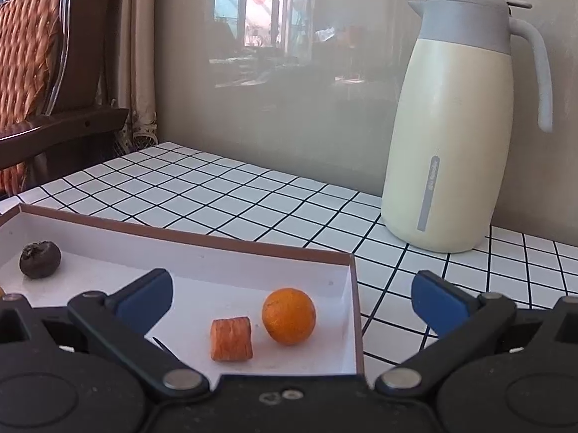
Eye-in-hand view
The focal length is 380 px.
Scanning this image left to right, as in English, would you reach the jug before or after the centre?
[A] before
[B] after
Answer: B
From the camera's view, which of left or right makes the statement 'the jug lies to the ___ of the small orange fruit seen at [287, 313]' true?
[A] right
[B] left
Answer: A
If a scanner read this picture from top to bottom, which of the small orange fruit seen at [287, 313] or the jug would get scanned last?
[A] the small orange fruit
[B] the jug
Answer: A
